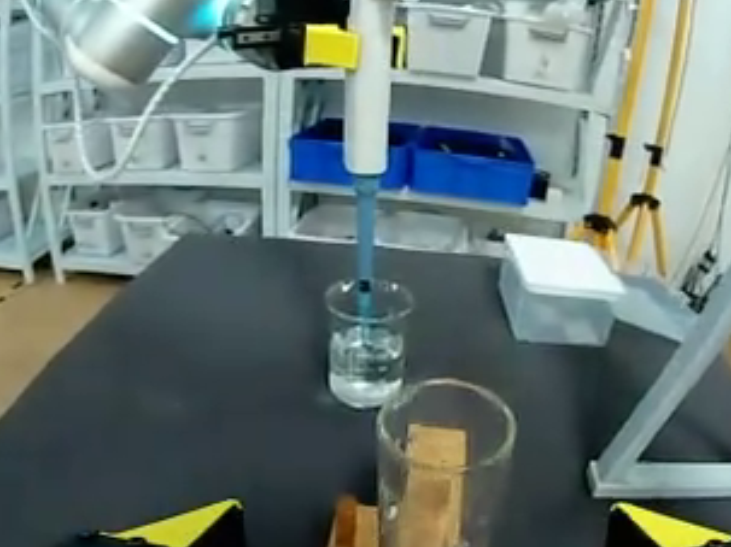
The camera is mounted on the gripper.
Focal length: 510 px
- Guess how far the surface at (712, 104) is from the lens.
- Estimated at 190.6 centimeters.
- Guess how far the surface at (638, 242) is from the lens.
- Estimated at 180.1 centimeters.
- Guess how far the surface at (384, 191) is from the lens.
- Estimated at 177.0 centimeters.
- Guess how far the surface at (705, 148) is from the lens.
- Estimated at 199.6 centimeters.
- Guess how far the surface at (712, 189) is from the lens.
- Estimated at 206.7 centimeters.
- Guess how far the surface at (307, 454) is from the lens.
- Estimated at 33.6 centimeters.
